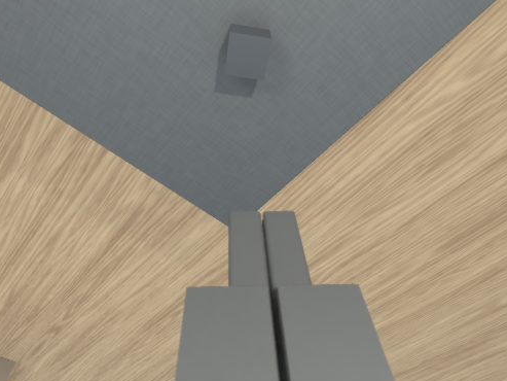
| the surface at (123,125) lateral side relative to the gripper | Left. |
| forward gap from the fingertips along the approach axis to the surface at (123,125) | 31.9 centimetres. |
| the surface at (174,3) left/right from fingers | 6.9 centimetres to the left. |
